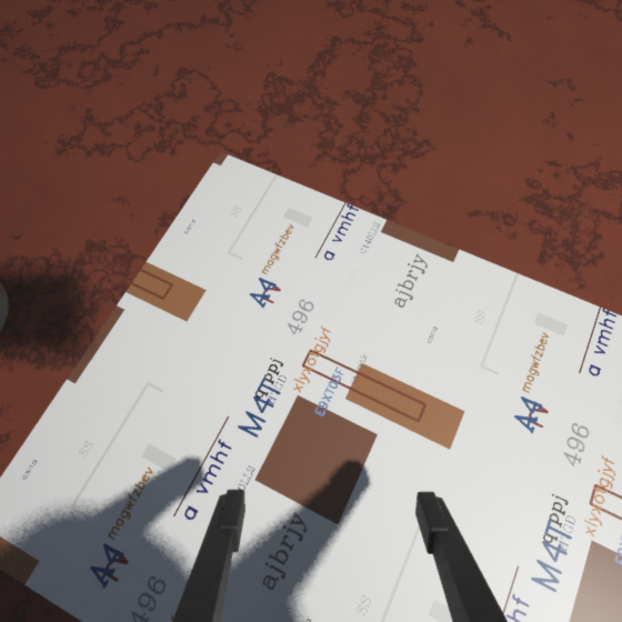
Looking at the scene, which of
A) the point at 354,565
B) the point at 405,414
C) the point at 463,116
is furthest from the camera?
the point at 463,116

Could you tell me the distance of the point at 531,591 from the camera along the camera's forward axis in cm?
18.8

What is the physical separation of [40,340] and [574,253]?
0.25 metres

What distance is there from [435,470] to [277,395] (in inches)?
2.88

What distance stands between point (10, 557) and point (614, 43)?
0.40 m

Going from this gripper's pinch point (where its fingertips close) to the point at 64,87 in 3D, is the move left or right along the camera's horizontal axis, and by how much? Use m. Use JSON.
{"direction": "left", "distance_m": 0.146}

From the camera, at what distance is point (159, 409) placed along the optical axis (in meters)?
0.22

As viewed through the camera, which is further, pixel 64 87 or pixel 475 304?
pixel 64 87

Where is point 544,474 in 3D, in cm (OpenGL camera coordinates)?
(9.5, -6.7, -20.3)

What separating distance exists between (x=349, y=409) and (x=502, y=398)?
66 mm

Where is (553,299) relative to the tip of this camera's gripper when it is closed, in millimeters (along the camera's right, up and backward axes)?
(106, 69, -65)

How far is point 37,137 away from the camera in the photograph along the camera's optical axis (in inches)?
10.62

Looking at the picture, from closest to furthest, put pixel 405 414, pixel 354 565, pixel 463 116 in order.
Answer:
pixel 354 565 → pixel 405 414 → pixel 463 116

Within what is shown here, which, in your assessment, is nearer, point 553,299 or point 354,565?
point 354,565

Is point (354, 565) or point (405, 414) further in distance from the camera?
point (405, 414)

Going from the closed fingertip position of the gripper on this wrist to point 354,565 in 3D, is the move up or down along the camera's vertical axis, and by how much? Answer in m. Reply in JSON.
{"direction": "down", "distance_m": 0.035}

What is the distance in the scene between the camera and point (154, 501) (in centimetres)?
20.3

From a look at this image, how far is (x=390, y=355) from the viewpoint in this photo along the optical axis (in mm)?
222

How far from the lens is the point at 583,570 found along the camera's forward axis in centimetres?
19.0

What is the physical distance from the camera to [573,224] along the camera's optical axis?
0.800ft

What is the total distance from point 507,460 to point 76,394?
0.19 metres

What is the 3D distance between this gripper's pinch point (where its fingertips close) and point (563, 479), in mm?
103

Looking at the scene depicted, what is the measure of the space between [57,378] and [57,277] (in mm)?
50

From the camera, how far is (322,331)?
227mm

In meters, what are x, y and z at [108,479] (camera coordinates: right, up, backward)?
(-0.084, -0.070, -0.206)

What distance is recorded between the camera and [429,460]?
206 mm

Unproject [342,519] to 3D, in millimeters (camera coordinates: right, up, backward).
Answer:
(13, -83, -199)
